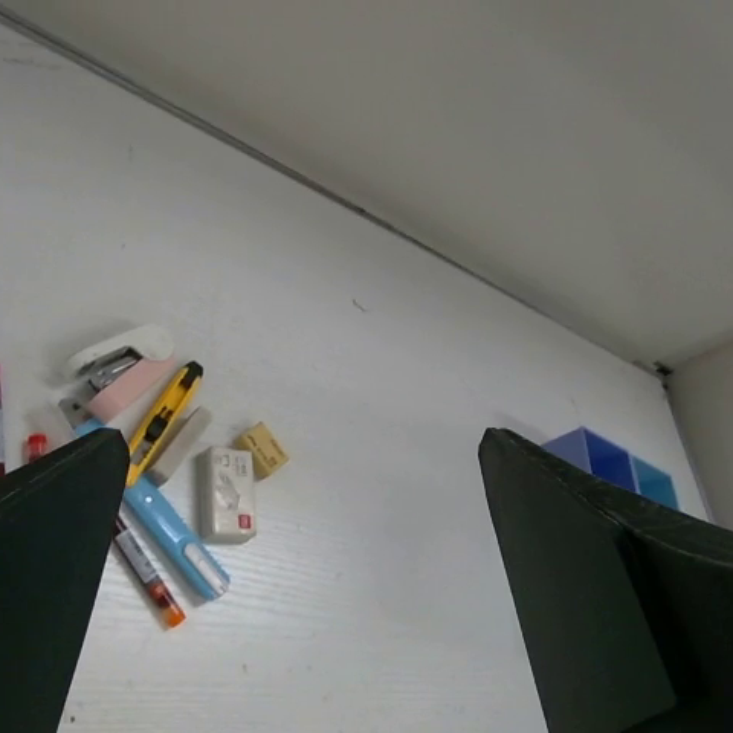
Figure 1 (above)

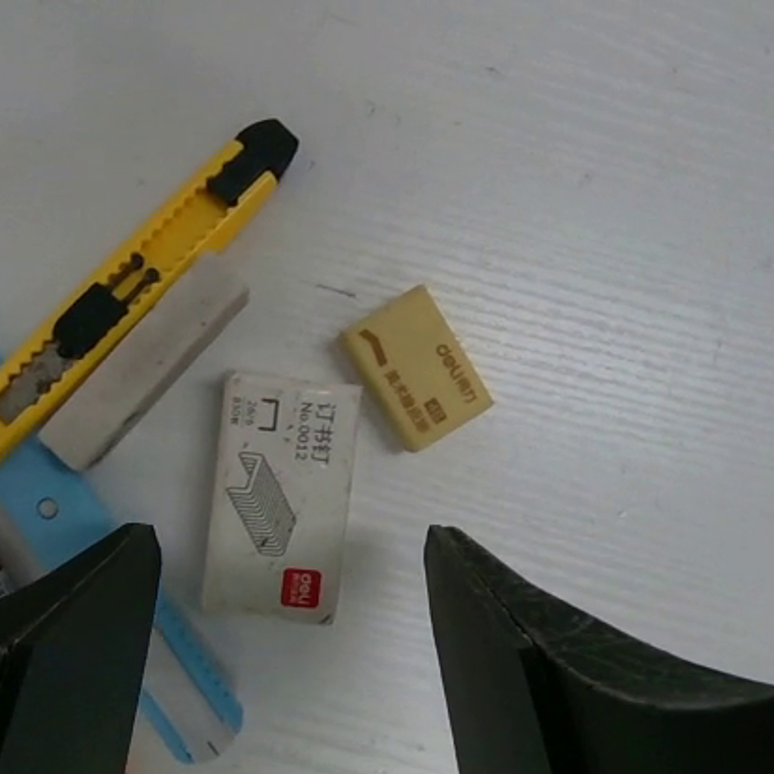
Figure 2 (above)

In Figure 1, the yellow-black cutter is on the left.
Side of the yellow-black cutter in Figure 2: left.
